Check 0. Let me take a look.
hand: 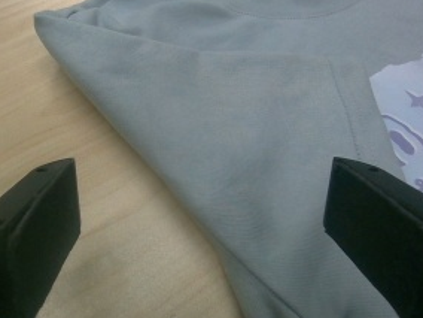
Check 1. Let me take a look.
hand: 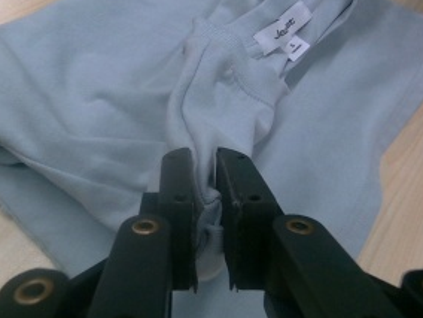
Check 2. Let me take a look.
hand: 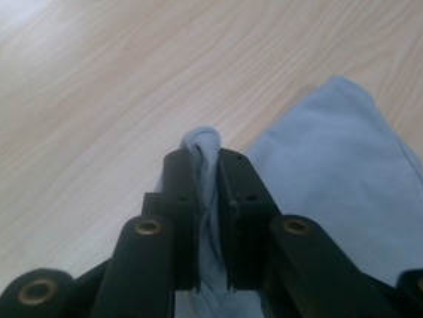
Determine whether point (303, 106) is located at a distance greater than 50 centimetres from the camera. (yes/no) No
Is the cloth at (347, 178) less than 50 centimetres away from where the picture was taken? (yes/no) Yes
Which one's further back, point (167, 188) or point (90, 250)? Point (90, 250)
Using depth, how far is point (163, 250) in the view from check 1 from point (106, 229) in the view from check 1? 9.1 centimetres
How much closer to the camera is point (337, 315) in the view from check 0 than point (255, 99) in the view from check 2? 17.6 centimetres
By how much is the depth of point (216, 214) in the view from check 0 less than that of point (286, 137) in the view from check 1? 9.5 centimetres
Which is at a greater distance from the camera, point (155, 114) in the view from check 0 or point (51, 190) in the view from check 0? Point (155, 114) in the view from check 0
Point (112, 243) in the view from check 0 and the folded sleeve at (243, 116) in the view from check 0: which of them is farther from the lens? The folded sleeve at (243, 116) in the view from check 0
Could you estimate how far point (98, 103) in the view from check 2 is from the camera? 26.2 centimetres
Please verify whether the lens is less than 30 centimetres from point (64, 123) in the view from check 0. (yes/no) Yes
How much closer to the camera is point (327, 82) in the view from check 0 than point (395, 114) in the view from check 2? 14.1 centimetres
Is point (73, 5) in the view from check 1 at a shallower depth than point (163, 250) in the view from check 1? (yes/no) No
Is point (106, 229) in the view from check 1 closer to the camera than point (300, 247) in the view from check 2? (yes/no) No
